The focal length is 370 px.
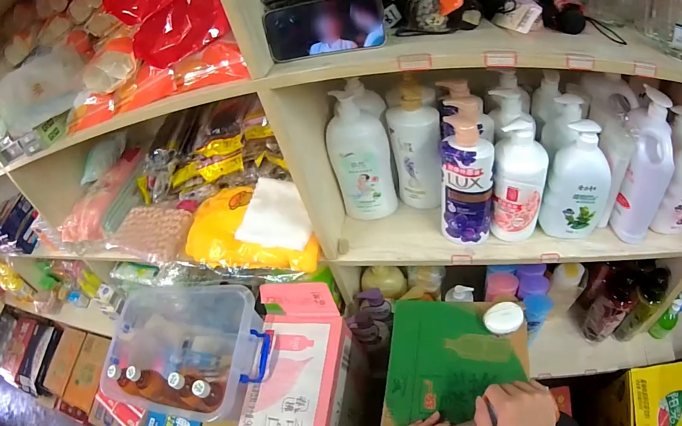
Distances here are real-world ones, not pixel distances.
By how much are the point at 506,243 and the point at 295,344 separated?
1.421 feet

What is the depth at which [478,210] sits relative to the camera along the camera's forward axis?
59.0cm

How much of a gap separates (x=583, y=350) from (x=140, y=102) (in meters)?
1.17

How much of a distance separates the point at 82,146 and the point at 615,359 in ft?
5.19

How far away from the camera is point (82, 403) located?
1.00m

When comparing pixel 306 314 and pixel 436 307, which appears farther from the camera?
pixel 306 314

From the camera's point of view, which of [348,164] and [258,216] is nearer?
[348,164]

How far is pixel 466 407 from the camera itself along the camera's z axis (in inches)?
18.20

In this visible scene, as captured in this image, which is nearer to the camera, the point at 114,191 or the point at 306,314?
the point at 306,314

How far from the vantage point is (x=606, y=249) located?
0.58 m

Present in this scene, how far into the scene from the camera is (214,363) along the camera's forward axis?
878 mm

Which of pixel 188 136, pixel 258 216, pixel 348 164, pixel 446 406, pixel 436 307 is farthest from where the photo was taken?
pixel 188 136

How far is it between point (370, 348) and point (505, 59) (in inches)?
25.15

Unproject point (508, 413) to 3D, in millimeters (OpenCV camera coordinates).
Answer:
(202, 236, 359)

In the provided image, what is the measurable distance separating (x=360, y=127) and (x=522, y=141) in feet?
0.87

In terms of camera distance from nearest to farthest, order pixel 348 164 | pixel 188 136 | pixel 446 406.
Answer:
1. pixel 446 406
2. pixel 348 164
3. pixel 188 136

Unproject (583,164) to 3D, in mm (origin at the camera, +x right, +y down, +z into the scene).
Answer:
(386, -84, 491)

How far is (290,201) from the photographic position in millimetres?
731

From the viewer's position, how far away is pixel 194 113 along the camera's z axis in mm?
854

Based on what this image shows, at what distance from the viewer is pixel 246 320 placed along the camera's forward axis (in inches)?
26.35

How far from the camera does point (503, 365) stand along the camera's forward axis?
0.49 m

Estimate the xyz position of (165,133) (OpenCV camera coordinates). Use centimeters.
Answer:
(-44.9, -21.1, 85.5)

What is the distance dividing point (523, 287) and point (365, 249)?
0.38m
